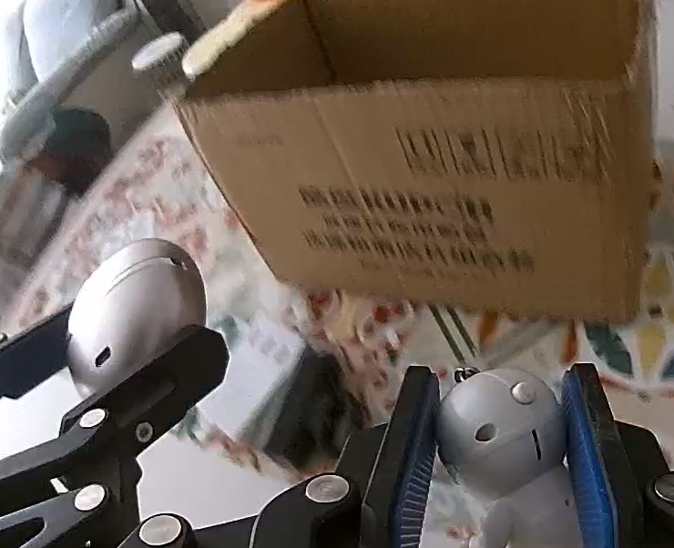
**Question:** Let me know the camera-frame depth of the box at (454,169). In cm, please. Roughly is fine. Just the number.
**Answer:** 23

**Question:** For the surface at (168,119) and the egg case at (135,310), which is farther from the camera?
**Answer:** surface at (168,119)

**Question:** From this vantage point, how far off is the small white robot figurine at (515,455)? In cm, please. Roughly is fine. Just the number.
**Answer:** 10

